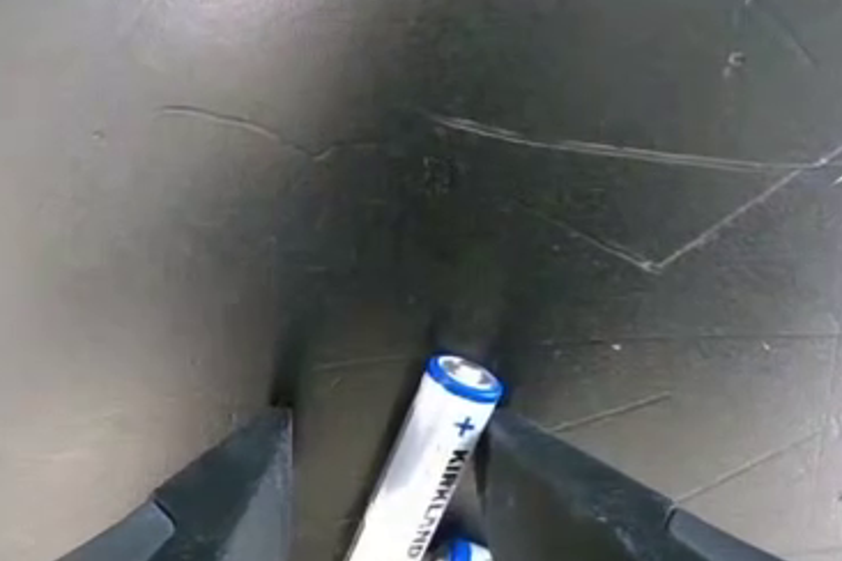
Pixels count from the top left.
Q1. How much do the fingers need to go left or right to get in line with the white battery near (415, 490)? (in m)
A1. 0.004 metres right

